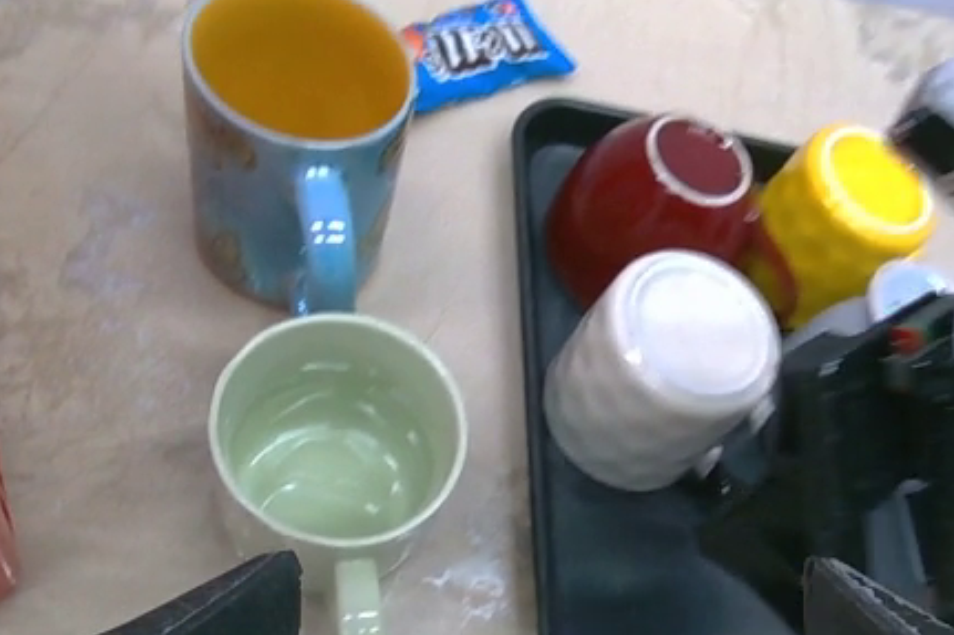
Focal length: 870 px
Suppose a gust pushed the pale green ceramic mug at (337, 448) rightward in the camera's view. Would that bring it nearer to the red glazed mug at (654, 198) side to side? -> yes
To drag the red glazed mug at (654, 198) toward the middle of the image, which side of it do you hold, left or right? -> left
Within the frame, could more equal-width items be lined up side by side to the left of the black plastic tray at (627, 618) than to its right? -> yes
